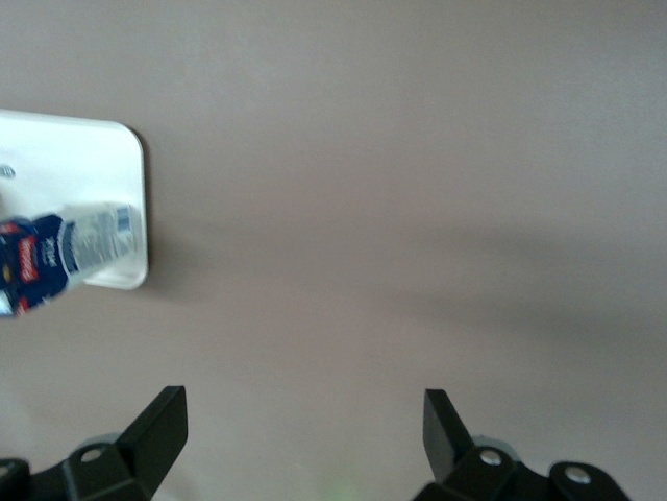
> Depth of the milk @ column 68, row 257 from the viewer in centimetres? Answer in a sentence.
The milk @ column 68, row 257 sits about 45.3cm away.
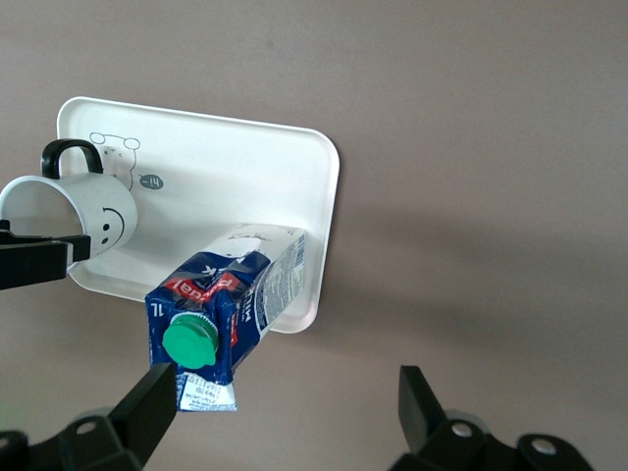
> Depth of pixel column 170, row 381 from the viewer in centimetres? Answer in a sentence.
Pixel column 170, row 381 sits about 14.5cm away.
